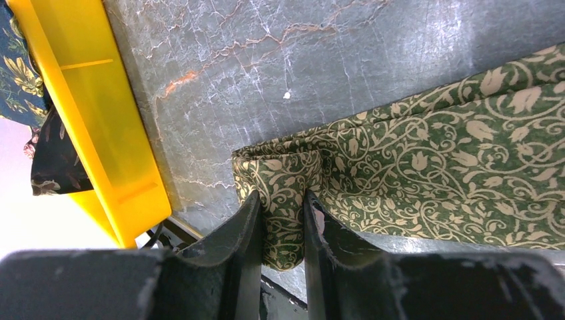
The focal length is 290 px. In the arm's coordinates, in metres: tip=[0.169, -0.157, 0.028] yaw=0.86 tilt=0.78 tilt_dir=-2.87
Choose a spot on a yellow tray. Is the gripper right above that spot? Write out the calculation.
Yellow tray: at (63, 25)
Where the gripper would land: (307, 179)
Error right in the picture: about -0.202 m
Error up in the picture: about 0.077 m
Picture right, in the arm's axes = (cos(yaw), sin(yaw)) = (cos(0.86), sin(0.86)) = (0.652, 0.758)
Picture up, in the arm's axes = (-sin(yaw), cos(yaw)) = (-0.758, 0.652)
Move = error right * picture right + error up * picture up = -0.202 * (0.652, 0.758) + 0.077 * (-0.758, 0.652) = (-0.190, -0.103) m
New position = tip + move = (0.169, -0.157) + (-0.190, -0.103) = (-0.021, -0.260) m
Distance to move = sqrt((-0.190)^2 + (-0.103)^2) = 0.216 m
Lined up (within 0.02 m)? 0.216 >= 0.02, so no
